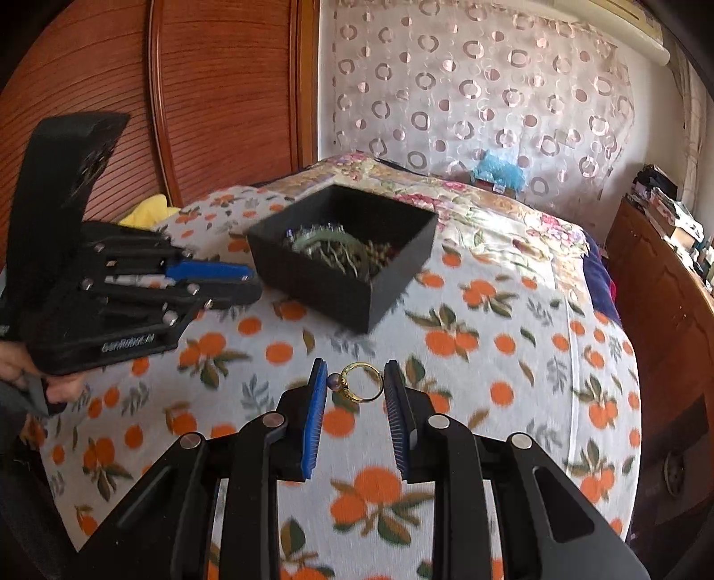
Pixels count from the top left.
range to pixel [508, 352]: 19.9 centimetres
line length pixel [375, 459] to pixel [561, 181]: 206.5 centimetres
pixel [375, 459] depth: 14.4 centimetres
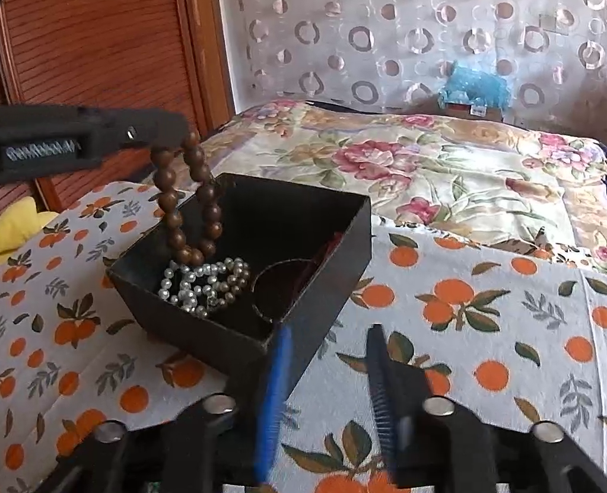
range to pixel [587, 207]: 74.1 centimetres
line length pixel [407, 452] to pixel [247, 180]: 23.6 centimetres
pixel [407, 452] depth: 6.4 centimetres
